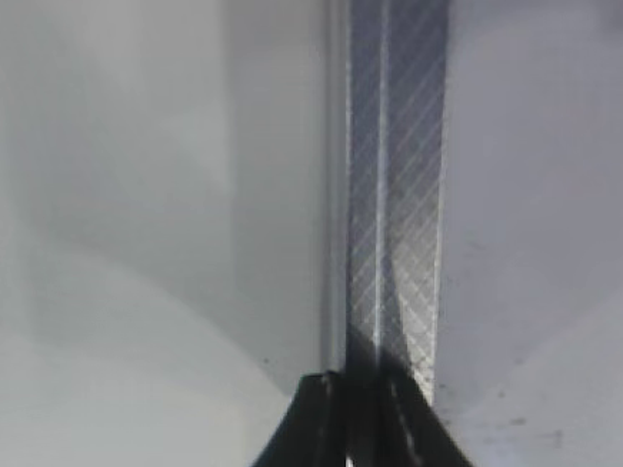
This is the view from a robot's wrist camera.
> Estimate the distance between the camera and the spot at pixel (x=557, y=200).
13.3 cm
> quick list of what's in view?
dark gripper tips, a long textured strip, pale surfaces on both sides
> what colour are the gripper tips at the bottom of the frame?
They're black.
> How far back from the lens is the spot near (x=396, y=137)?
12.6 cm
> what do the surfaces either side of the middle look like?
smooth, pale grey, blurry
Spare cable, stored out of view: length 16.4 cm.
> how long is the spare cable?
The spare cable is 16.4 cm long.
